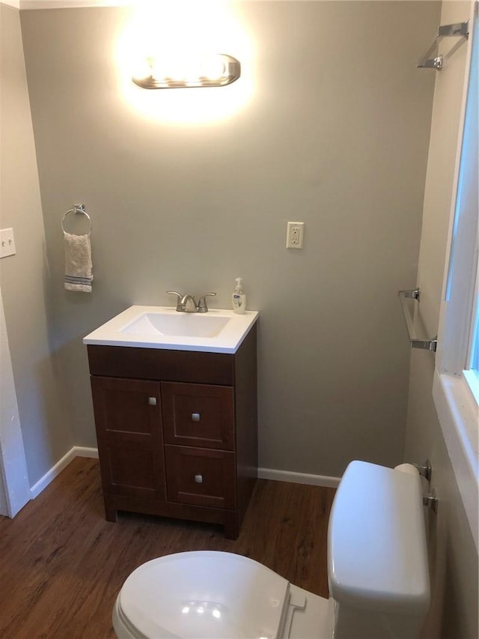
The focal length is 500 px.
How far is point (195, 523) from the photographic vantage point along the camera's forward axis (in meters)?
2.19

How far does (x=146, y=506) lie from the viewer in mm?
2160

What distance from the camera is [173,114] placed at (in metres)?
2.08

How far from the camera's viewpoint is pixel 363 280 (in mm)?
2100

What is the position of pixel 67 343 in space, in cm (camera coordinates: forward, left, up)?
(250, 85, -12)

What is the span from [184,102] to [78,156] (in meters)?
0.54

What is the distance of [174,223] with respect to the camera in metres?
2.21

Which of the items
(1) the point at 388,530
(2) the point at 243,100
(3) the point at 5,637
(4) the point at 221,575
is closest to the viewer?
(1) the point at 388,530

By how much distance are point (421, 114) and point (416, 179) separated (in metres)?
0.23

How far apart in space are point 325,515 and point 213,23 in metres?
2.09

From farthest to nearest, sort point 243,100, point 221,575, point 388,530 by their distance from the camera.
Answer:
point 243,100 > point 221,575 > point 388,530

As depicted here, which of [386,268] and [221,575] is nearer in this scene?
[221,575]

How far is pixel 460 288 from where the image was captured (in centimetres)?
122

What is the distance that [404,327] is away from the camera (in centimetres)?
211

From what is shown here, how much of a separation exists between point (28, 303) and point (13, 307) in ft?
0.32

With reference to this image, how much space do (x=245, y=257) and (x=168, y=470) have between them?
96 cm

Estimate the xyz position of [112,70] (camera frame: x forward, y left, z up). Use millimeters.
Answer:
(2076, 523, 1025)

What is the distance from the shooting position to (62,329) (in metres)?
2.48

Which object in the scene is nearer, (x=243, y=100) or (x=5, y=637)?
(x=5, y=637)

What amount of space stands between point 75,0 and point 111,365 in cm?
147

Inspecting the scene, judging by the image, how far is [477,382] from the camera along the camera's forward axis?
118 centimetres

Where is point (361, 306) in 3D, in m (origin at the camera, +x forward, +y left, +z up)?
(2.13, -0.51, 0.05)
